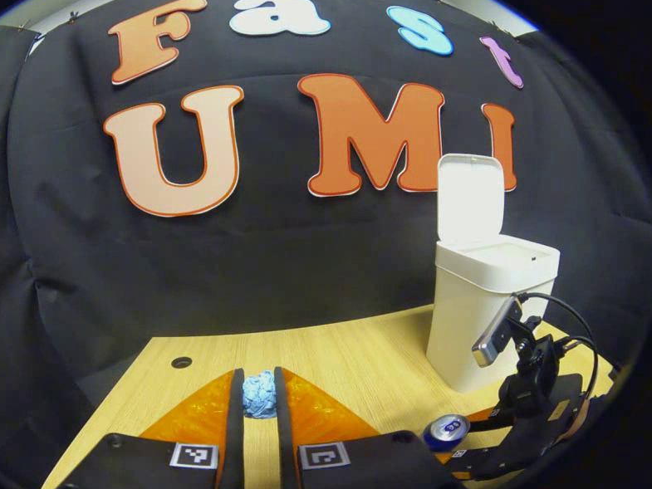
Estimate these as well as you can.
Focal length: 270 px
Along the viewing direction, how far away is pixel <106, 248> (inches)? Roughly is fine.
18 in or so.
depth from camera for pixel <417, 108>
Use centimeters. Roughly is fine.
Depth: 52 cm.
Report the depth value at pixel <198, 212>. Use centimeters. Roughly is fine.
It's roughly 49 cm from the lens.
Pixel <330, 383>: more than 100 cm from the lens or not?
no
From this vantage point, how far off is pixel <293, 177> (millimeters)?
It's about 512 mm away.
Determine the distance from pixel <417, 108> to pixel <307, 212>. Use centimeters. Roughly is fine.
Estimated: 39 cm.
